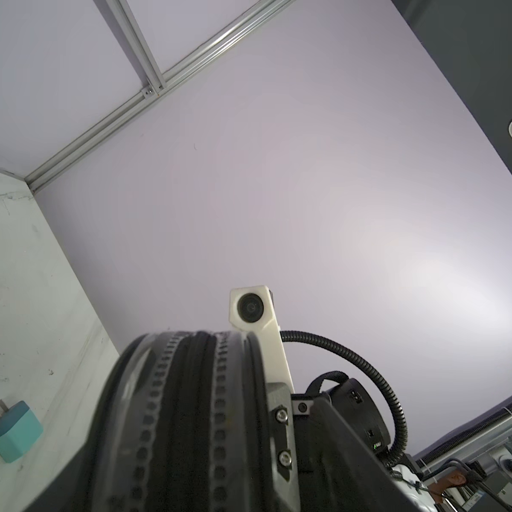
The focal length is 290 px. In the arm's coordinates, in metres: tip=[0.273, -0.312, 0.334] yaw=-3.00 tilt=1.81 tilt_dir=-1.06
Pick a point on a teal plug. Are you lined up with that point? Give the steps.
Teal plug: pixel (14, 432)
Where the gripper would land if it went straight down: left of the image
Error right in the image ≈ -0.015 m (measured parallel to the ground, though from here the point appears right of the landing spot)
Error up in the image ≈ 0.226 m
Image right, in the arm's axes = (cos(yaw), sin(yaw)) = (cos(-3.00), sin(-3.00)) = (-0.990, -0.141)
Image up, in the arm's axes = (-sin(yaw), cos(yaw)) = (0.141, -0.990)
Move = error right × image right + error up × image up = -0.015 × (-0.990, -0.141) + 0.226 × (0.141, -0.990) = (0.047, -0.222) m
Target = tip + move = (0.273, -0.312) + (0.047, -0.222) = (0.320, -0.534) m
Distance to move = √(0.047² + (-0.222)²) = 0.227 m
Lined up (within 0.02 m)? 0.227 ≥ 0.02, so no
